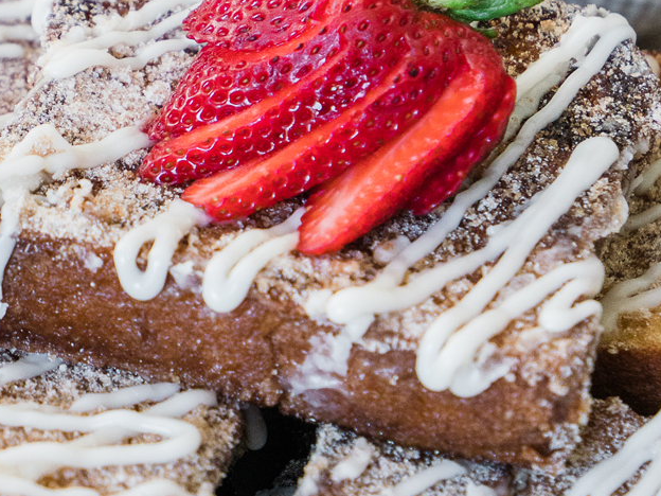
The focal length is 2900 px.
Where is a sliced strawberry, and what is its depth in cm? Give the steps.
Location: (315, 111)
Edge pixels: (142, 176), (458, 59)
Size in the image = sqrt((458 - 142)^2 + (176 - 59)^2) = 337 px
Physical size: about 5.6 cm
Distance from the camera = focal length * physical size / size in the image = 2900 * 5.6 / 337 = 48.2 cm
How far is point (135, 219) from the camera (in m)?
0.492
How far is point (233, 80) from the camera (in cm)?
49.4
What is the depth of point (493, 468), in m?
0.482
